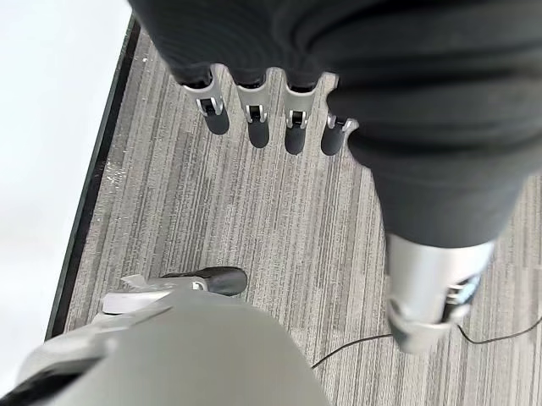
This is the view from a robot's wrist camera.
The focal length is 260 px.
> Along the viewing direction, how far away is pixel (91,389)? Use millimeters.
112
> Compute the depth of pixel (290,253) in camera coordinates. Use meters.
0.612
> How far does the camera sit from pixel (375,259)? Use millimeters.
665
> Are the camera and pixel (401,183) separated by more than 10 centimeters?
no
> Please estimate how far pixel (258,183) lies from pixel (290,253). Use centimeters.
17.7
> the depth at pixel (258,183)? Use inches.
23.9
